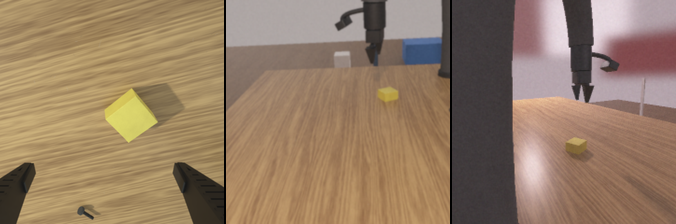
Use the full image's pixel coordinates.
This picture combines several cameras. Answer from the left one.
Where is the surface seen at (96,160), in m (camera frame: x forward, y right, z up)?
(0.302, -0.024, -0.078)

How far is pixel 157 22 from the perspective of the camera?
219 millimetres

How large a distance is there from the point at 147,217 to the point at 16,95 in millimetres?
327

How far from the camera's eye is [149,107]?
0.267 m

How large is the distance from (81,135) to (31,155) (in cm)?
8.6

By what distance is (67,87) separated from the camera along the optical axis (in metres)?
0.244

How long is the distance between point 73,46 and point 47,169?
0.199 meters

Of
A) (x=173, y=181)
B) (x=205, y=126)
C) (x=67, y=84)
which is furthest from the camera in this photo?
(x=173, y=181)

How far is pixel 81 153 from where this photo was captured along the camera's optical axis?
293 millimetres

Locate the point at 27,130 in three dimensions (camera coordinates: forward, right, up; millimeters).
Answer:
(268, -122, -27)

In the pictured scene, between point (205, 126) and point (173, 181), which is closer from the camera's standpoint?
point (205, 126)

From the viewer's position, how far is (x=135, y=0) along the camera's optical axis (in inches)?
8.16

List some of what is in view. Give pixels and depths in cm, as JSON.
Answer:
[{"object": "bolt", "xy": [82, 211], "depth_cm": 33.6}, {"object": "block", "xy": [130, 115], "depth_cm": 23.8}]

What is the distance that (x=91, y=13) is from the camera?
8.21 inches

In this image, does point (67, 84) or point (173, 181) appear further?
point (173, 181)

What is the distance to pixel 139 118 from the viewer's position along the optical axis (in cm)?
24.0

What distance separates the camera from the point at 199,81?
0.839ft

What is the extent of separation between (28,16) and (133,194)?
0.317 meters
